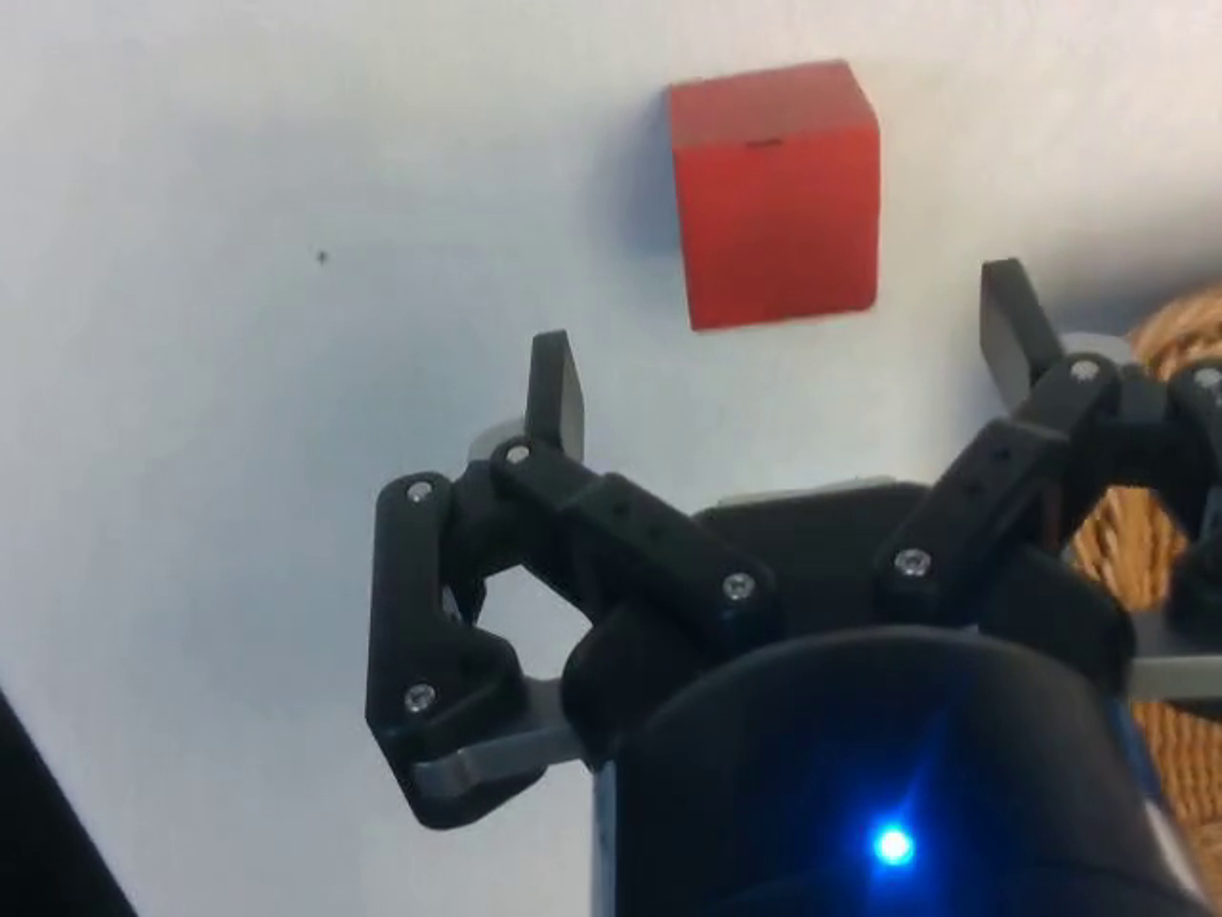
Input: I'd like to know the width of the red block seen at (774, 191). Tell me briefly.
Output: 4.9 centimetres wide.
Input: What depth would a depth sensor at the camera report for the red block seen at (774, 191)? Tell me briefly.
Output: Depth: 28.0 centimetres.
